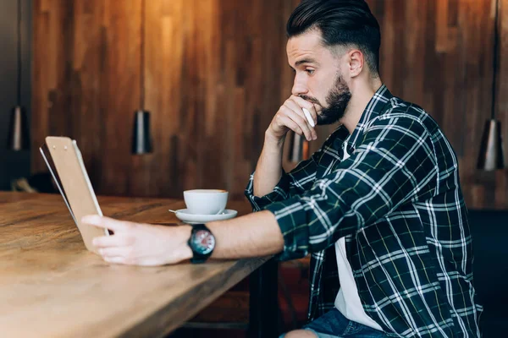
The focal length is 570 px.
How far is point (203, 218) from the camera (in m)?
1.408
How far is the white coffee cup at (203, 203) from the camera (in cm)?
144.6
